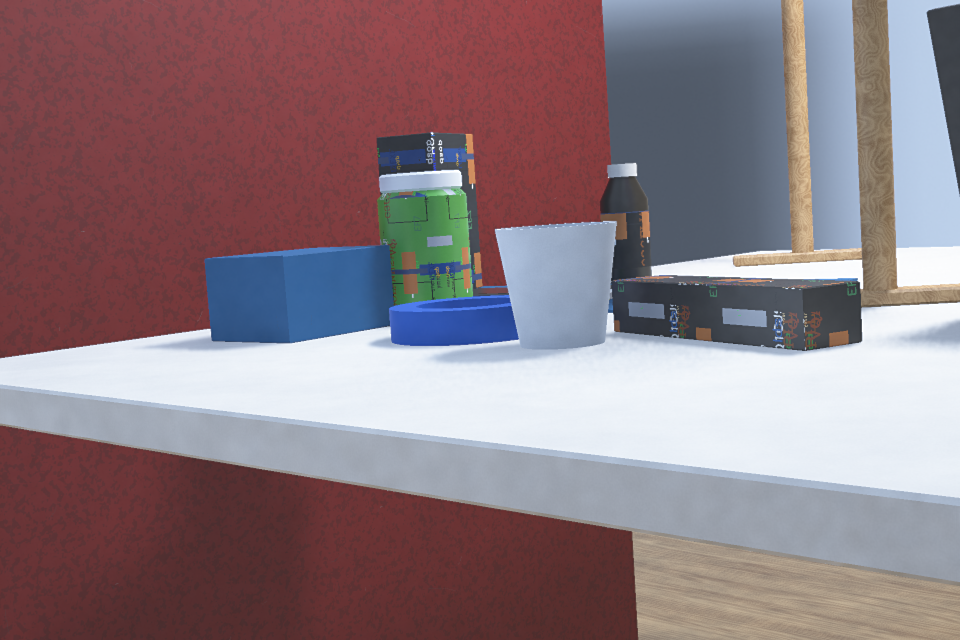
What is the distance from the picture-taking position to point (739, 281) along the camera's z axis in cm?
80.1

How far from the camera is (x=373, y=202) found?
1619 millimetres

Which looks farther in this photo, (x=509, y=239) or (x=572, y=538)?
(x=572, y=538)

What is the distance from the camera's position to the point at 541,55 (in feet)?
6.05

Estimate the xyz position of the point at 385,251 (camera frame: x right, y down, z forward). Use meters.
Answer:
(-0.077, -0.056, 1.039)

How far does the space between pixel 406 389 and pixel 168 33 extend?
85.7 cm

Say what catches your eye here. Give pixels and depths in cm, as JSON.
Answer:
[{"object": "jar", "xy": [426, 235], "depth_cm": 103.1}, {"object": "bottle", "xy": [630, 224], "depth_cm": 130.6}]

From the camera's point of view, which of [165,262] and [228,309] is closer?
[228,309]

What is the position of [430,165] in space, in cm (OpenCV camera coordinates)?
(-5.0, -15.7, 129.8)

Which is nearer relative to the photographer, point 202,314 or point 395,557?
point 202,314

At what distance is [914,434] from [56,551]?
3.453ft

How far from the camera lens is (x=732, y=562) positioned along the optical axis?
266.8 centimetres

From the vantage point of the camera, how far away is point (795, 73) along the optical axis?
1.45 m

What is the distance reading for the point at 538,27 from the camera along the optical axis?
72.34 inches

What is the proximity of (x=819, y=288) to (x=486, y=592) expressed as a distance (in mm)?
1140

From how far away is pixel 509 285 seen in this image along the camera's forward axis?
0.83 meters

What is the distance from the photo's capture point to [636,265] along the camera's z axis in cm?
131.1

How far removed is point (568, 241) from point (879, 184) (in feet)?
0.91
